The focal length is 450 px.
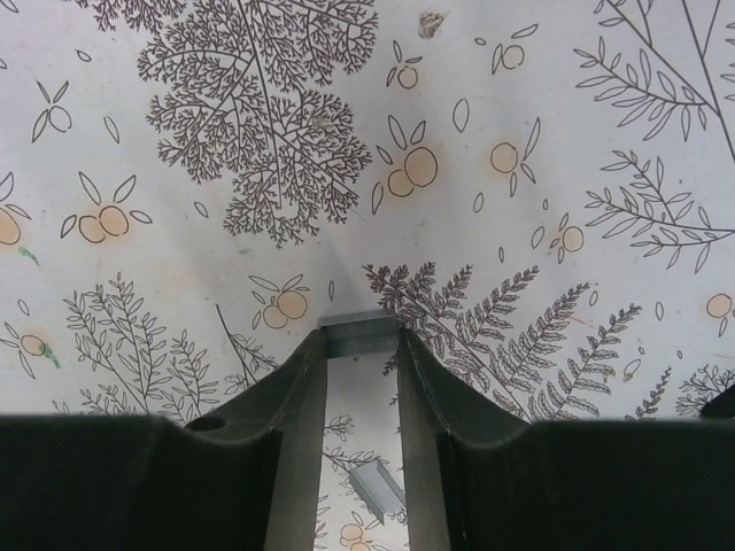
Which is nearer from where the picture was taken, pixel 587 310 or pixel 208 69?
pixel 208 69

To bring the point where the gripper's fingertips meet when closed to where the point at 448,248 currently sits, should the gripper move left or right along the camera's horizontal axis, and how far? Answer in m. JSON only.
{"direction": "right", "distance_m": 0.026}

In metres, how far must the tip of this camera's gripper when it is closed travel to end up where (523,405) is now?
0.064

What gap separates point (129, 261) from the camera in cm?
14.4

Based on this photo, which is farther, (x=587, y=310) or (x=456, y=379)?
(x=587, y=310)

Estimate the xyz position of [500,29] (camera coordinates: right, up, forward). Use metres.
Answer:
(0.035, 0.066, 0.118)

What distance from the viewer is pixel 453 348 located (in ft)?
0.503

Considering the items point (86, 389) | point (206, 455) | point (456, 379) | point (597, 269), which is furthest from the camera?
point (86, 389)

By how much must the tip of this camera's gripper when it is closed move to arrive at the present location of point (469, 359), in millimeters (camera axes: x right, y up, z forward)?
(36, -8, 5)

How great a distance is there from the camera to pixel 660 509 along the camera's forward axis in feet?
0.098

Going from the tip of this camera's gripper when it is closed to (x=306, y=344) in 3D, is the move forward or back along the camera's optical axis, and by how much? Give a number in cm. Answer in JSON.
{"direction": "back", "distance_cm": 2.4}

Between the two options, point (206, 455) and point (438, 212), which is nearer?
point (206, 455)

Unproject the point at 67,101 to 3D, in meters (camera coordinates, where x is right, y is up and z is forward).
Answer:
(-0.085, 0.051, 0.127)

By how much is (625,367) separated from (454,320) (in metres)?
0.063

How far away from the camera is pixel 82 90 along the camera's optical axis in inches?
4.94

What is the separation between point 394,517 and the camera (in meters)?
0.182

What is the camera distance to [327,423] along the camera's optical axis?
0.165 meters

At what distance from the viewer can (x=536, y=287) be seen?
0.144m

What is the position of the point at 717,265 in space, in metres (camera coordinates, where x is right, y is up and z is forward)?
(0.110, 0.005, 0.140)

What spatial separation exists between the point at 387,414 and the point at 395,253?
6.2cm

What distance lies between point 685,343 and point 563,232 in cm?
6.1

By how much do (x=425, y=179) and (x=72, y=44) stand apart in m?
0.104

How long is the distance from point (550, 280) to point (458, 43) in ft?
0.249

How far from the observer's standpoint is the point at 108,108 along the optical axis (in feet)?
0.417

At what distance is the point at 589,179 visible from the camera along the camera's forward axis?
0.132 meters

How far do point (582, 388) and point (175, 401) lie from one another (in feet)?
0.480

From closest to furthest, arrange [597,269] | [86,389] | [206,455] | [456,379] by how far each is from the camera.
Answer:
[206,455], [456,379], [597,269], [86,389]
